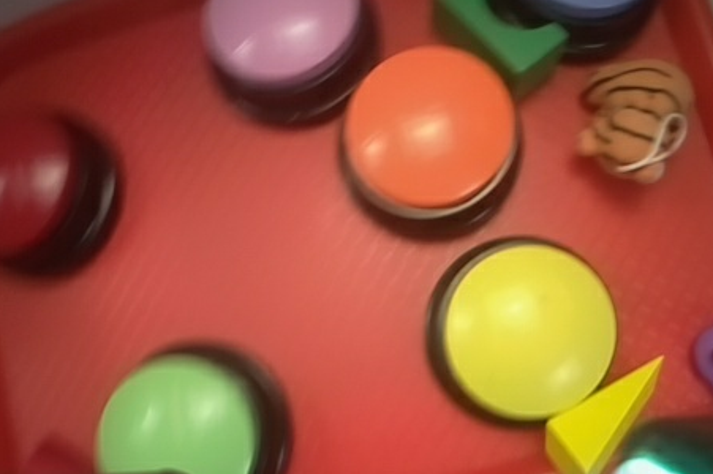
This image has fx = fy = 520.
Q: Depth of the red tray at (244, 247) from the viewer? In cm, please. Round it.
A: The depth is 26 centimetres.
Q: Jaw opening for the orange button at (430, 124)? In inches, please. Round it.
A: It's about 3 inches across.
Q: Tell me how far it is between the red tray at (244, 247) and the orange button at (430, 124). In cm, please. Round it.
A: The distance is about 11 centimetres.
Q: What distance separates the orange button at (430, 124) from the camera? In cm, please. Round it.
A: Somewhere near 22 centimetres.
